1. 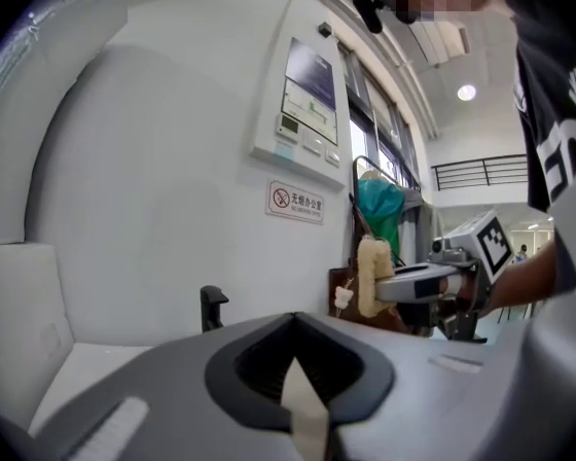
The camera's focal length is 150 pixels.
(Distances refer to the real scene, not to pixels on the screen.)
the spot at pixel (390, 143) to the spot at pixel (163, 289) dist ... 270.5 centimeters
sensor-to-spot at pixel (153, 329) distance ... 27.3 centimeters
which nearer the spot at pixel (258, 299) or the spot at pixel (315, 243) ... the spot at pixel (258, 299)
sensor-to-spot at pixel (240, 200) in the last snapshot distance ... 43.4 centimeters
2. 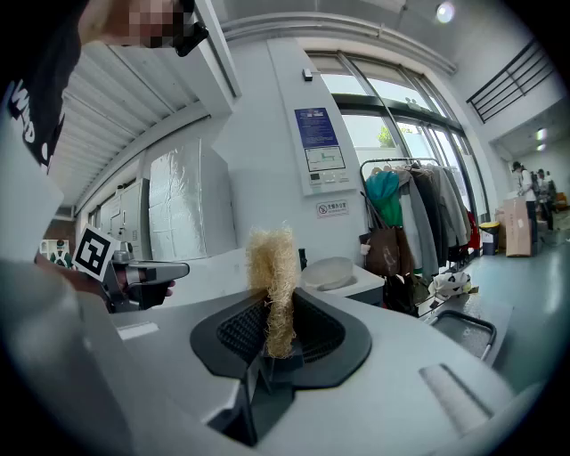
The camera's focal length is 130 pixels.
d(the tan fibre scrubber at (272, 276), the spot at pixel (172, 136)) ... 199.2 centimeters
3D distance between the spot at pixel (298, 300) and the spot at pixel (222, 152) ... 134.3 centimeters
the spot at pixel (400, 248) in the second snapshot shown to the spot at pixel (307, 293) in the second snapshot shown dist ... 81.9 centimeters
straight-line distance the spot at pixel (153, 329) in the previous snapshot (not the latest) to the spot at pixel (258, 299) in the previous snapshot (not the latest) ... 30.5 centimeters
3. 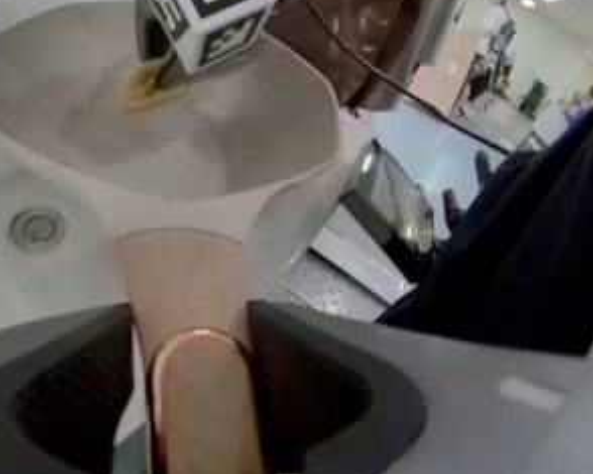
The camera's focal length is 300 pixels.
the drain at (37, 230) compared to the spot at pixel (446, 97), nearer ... the drain at (37, 230)
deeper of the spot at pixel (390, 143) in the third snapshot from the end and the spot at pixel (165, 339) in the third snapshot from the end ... the spot at pixel (390, 143) in the third snapshot from the end
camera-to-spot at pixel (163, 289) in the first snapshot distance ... 30.3 centimeters
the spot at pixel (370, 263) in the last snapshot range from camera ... 108.4 centimeters
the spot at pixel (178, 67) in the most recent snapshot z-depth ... 25.0 centimeters
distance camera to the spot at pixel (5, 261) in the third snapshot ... 21.7 centimeters
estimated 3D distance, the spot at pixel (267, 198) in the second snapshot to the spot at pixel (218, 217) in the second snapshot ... 41.0 centimeters
